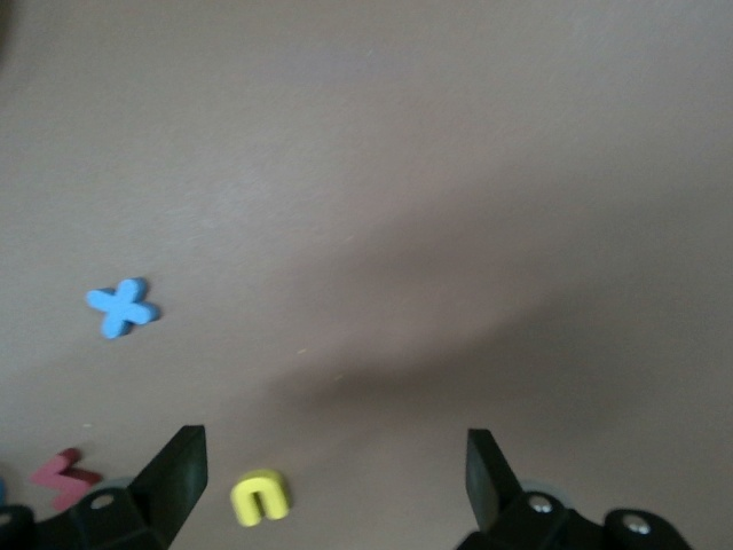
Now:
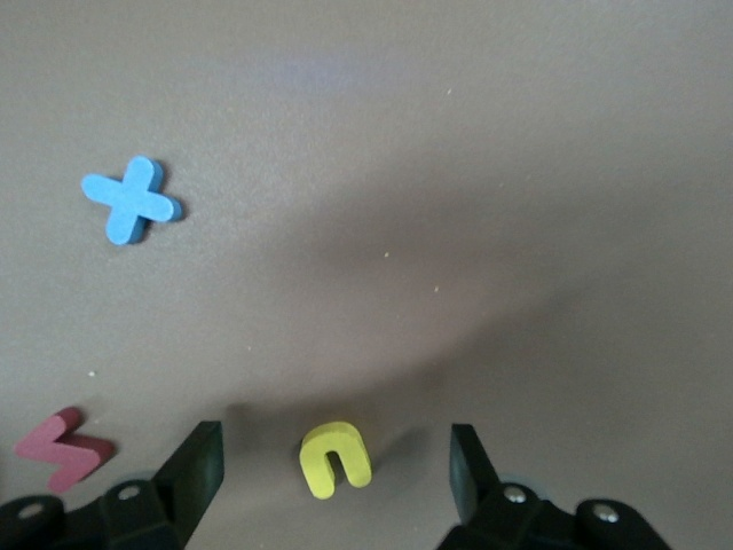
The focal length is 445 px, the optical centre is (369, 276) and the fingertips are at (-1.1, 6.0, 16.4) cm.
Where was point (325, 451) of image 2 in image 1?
[252, 491]
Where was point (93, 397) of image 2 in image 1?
[87, 441]
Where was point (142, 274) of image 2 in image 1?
[127, 357]
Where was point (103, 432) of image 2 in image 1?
[95, 467]
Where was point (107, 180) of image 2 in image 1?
[104, 294]
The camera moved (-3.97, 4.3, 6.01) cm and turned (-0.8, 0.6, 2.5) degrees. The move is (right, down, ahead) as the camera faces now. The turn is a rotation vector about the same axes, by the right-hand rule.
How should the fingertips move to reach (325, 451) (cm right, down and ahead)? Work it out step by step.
Same point in image 1: (252, 491)
Lens distortion: small
Corrected for the turn = (252, 491) rotated by (0.8, -0.6, -2.5) degrees = (257, 489)
Disparity in x = 257 - 325 = -68 px
Pixels from centre = 257 - 369 = -112 px
Depth = (focal length * move right - pixels from centre * move ahead) / disparity = (445 * (-3.97) - (-112) * 6.01) / (-68) = (-1766.65 - (-673.12)) / (-68) = -1093.53 / (-68) = 16.1 cm
Right of the camera = (x - centre x) * depth / focal length = (325 - 369) * 16.1 / 445 = -1.6 cm
Down from the camera = (y - centre y) * depth / focal length = (451 - 276) * 16.1 / 445 = 6.3 cm
Offset = (right, down, depth) - fingertips = (-1.6, 6.3, 16.1) - (-1.1, 6.0, 16.4) = (-0.5, 0.3, -0.3) cm
If I closed now, would that point be between the fingertips? yes
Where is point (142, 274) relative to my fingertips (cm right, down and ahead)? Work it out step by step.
Same point in image 1: (127, 357)
Lens distortion: small
Corrected for the turn = (127, 357) rotated by (0.8, -0.6, -2.5) degrees = (125, 362)
Disparity in y = 362 - 274 = 88 px
Pixels from centre = 362 - 276 = 86 px
Depth = (focal length * move down - pixels from centre * move ahead) / disparity = (445 * 4.3 - 86 * 6.01) / 88 = (1913.5 - 516.86) / 88 = 1396.64 / 88 = 15.9 cm
Right of the camera = (x - centre x) * depth / focal length = (142 - 369) * 15.9 / 445 = -8.1 cm
Down from the camera = (y - centre y) * depth / focal length = (274 - 276) * 15.9 / 445 = -0.1 cm
Offset = (right, down, depth) - fingertips = (-8.1, -0.1, 15.9) - (-1.1, 6.0, 16.4) = (-7.0, -6.1, -0.5) cm
If I closed now, would that point be between the fingertips? no
